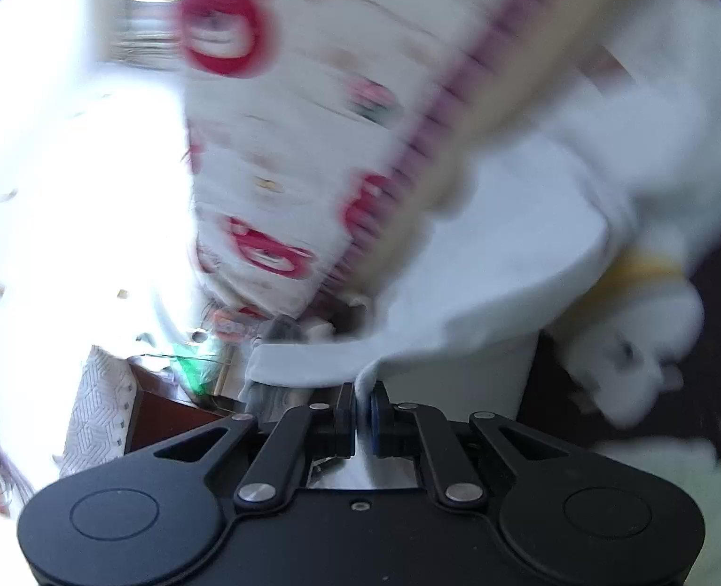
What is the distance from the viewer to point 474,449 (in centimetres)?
8.0

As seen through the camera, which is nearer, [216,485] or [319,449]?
[216,485]

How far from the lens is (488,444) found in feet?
0.239

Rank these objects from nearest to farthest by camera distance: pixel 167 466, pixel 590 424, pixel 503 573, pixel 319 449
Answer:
1. pixel 503 573
2. pixel 167 466
3. pixel 319 449
4. pixel 590 424

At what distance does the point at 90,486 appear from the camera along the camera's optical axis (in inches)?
1.76

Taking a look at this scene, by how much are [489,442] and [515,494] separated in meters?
0.021

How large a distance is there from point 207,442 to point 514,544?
0.073 m

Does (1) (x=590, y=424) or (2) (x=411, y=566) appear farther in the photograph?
(1) (x=590, y=424)

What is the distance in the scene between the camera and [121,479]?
0.050 m

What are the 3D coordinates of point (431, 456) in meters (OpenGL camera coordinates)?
(0.015, -0.034, -0.067)

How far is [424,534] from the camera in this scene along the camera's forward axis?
45 mm

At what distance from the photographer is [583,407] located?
161 mm

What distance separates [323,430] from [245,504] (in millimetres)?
42

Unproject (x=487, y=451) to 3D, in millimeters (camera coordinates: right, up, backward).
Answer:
(30, -37, -73)

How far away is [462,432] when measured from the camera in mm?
84

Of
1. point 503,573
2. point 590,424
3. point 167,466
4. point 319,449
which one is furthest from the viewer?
point 590,424

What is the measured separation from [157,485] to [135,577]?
0.078ft

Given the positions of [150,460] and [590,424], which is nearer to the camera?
[150,460]

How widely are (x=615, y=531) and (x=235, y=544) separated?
62 mm

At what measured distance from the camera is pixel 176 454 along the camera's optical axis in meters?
0.068

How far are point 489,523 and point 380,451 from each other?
0.048 meters

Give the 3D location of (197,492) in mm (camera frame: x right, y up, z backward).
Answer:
(-30, -36, -51)

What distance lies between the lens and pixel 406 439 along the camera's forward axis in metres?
0.089
